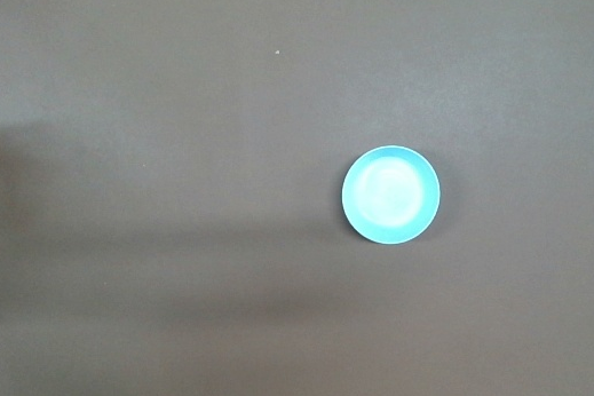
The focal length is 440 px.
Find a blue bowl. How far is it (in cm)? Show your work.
Position in the image: (391, 183)
Opposite edges: (342, 194), (440, 194)
Span in pixels = 440 - 342 = 98 px
Real span ~ 12.4 cm
Distance = focal length * real span / span in pixels = 440 * 12.4 / 98 = 55.7 cm
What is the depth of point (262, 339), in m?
0.647
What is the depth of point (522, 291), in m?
0.611
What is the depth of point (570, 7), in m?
0.527
